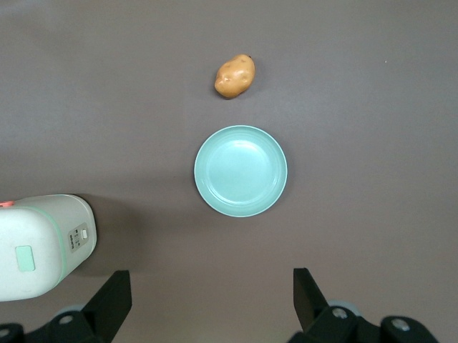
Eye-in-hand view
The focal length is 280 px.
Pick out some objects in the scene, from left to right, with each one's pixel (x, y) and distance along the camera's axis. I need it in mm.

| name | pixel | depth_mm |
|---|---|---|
| white toaster | [44, 239] | 454 |
| brown potato | [237, 74] | 535 |
| turquoise plate | [240, 171] | 603 |

